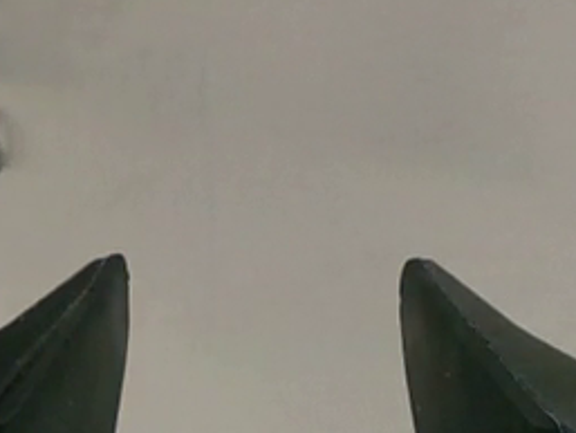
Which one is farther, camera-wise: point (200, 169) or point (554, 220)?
Point (200, 169).
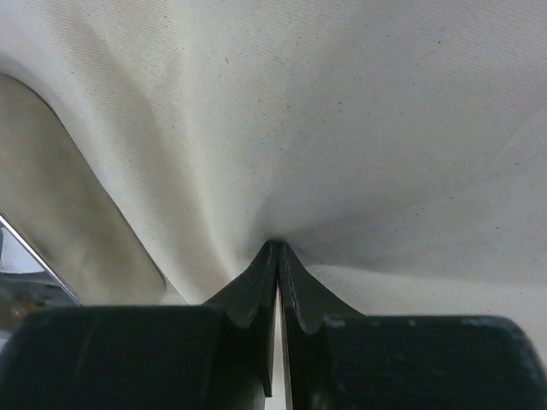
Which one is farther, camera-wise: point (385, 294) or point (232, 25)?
Point (385, 294).
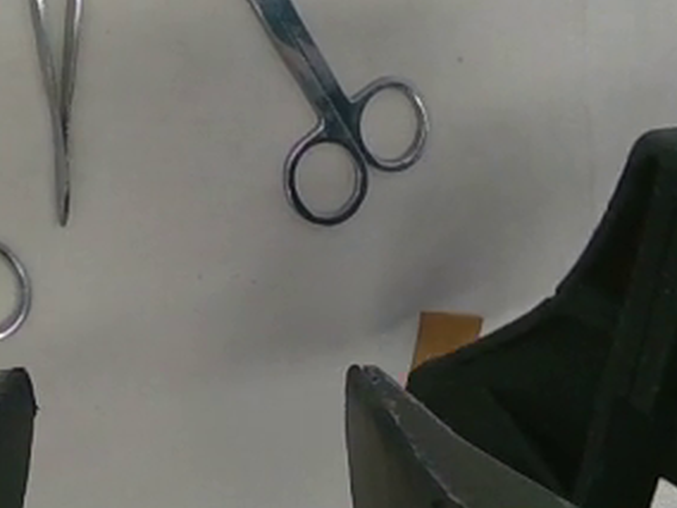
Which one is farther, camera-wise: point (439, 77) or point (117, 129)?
Point (439, 77).
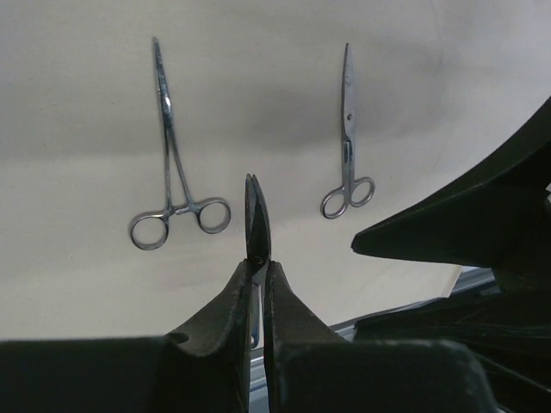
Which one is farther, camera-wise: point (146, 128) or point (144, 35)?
Point (146, 128).
